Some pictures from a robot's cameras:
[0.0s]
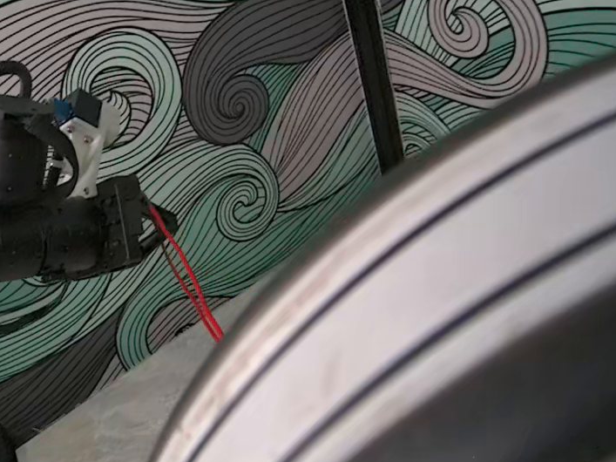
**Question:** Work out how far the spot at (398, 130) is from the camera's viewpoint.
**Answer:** 1015 millimetres

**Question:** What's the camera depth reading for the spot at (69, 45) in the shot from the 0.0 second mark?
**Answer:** 675 millimetres

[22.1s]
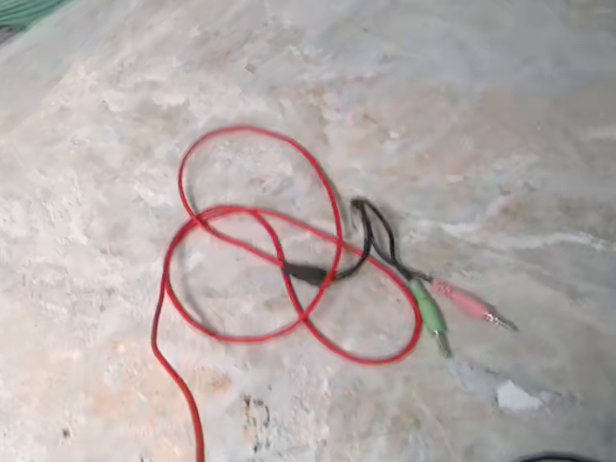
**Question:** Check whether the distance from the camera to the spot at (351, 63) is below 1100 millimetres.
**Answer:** Yes

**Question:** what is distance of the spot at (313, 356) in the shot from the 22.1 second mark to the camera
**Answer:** 378 millimetres

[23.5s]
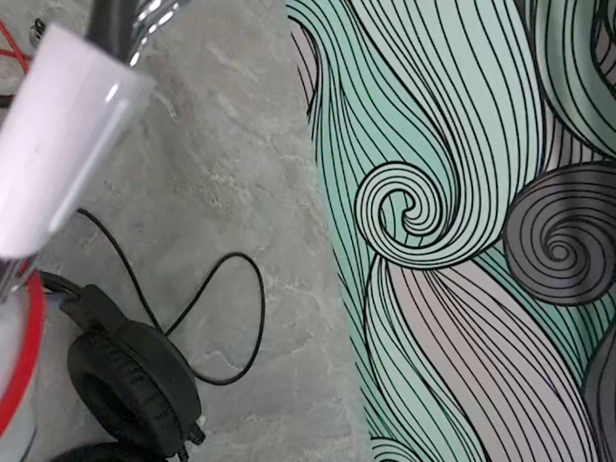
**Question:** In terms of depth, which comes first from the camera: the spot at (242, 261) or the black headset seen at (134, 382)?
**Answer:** The black headset seen at (134, 382)

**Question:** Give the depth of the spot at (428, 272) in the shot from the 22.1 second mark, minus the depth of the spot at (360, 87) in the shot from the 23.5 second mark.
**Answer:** -273 millimetres

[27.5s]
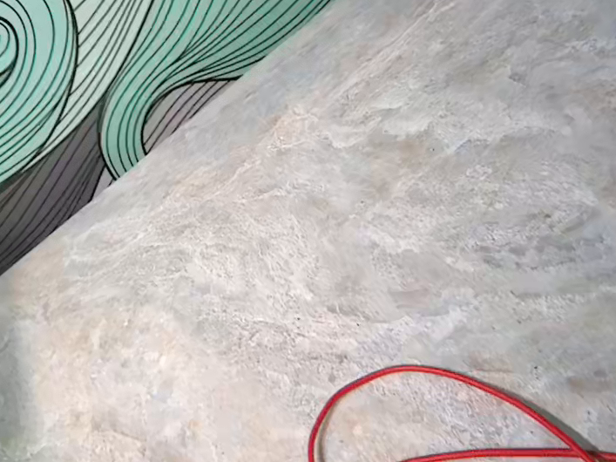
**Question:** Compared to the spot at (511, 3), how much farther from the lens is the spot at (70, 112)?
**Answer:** 86 millimetres

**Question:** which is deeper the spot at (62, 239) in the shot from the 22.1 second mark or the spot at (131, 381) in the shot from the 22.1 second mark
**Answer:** The spot at (62, 239) in the shot from the 22.1 second mark

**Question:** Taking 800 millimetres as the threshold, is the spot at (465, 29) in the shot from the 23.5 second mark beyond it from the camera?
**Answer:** No

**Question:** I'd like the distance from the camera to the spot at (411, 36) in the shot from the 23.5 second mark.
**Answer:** 637 millimetres

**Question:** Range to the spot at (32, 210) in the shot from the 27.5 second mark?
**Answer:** 637 millimetres

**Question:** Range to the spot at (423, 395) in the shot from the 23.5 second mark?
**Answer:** 753 millimetres

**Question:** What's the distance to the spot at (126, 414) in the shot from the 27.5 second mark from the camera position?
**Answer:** 406 millimetres

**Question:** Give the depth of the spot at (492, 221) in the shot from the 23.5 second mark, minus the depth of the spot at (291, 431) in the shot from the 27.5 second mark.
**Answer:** 300 millimetres

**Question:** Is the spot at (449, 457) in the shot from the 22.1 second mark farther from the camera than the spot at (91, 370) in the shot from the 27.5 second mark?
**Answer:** No

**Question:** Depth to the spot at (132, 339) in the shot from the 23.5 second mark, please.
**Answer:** 400 millimetres

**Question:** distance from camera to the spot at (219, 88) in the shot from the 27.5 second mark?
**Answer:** 690 millimetres

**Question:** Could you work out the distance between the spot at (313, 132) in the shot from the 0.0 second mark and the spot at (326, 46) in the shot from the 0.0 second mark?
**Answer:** 122 millimetres

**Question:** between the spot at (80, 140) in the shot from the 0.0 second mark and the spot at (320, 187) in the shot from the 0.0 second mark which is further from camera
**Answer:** The spot at (320, 187) in the shot from the 0.0 second mark

